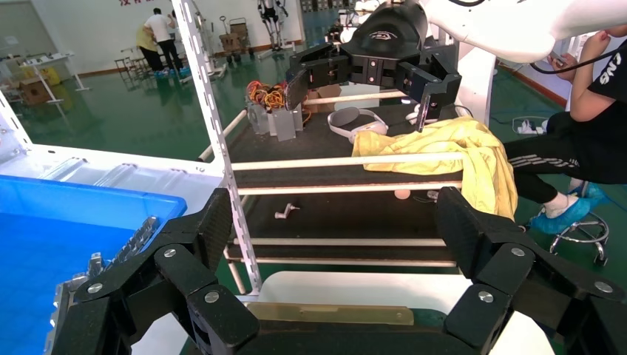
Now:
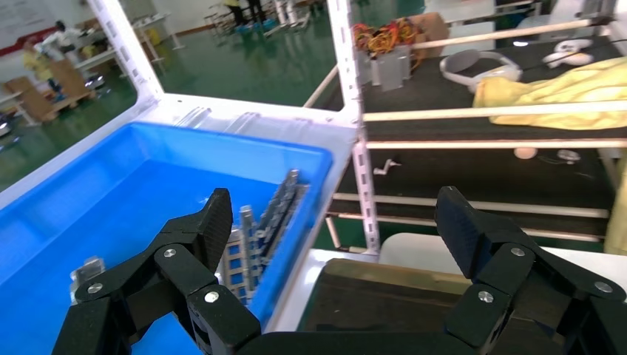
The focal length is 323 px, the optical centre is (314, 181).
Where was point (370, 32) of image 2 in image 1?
[265, 89]
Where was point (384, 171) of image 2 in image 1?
[285, 215]
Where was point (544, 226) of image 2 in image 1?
[416, 257]
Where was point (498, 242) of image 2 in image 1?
on the gripper
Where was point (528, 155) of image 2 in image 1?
[405, 196]
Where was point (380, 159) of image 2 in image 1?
[281, 204]
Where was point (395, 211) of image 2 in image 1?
[292, 252]
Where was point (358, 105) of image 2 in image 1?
[224, 158]
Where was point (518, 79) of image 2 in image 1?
[385, 133]
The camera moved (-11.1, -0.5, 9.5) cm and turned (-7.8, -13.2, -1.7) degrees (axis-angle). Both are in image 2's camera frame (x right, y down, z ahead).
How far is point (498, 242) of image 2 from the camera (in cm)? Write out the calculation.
In image 1: it moves with the camera, so can't triangulate
Depth ≈ 11.2 cm
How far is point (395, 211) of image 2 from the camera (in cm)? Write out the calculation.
In image 1: (292, 252)
Lens distortion: small
Without the rotation = (292, 252) rotated by (7.8, 13.2, 1.7) degrees = (365, 208)
Parallax in x = 365 - 395 = -30 px
Pixels from centre = 365 - 314 = 51 px
Depth = (focal length * move right - pixels from centre * move ahead) / parallax = (323 * (-11.1) - 51 * 9.5) / (-30) = (-3585.3 - 484.5) / (-30) = -4069.8 / (-30) = 135.7 cm
